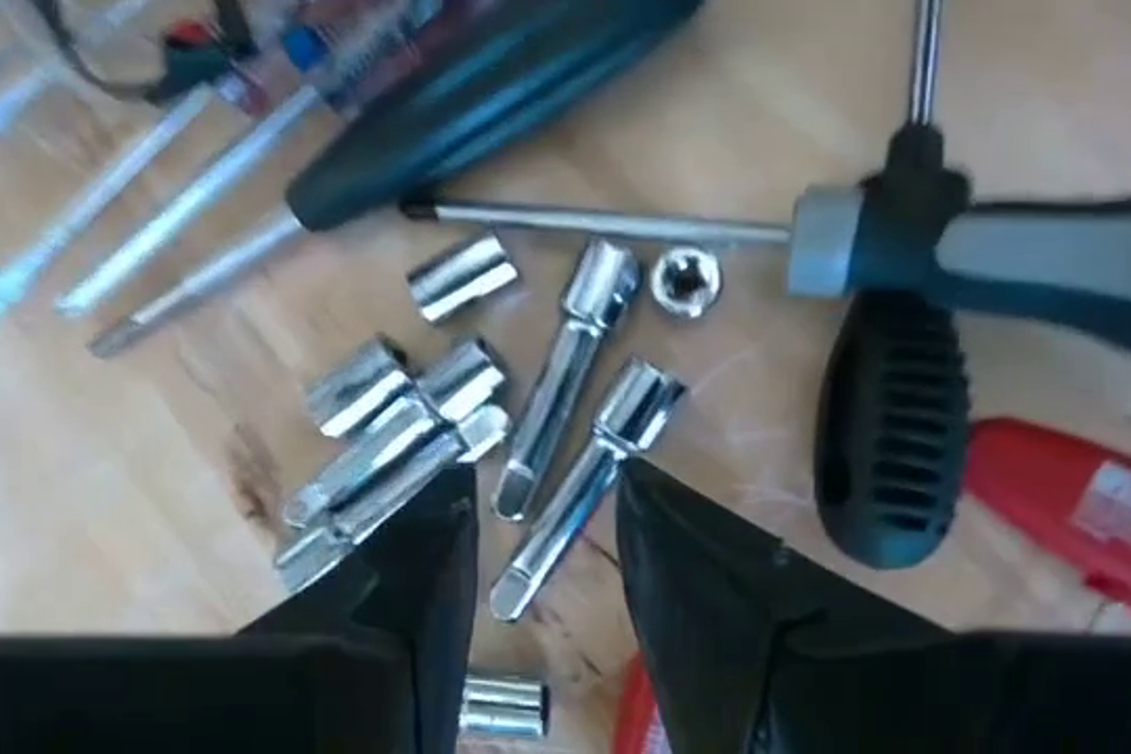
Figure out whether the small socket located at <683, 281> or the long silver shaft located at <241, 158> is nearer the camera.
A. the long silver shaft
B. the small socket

B

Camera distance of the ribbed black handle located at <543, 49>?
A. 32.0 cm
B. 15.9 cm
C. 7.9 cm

B

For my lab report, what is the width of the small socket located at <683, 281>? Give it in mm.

17 mm

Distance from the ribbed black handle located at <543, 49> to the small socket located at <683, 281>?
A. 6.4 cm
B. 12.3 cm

A

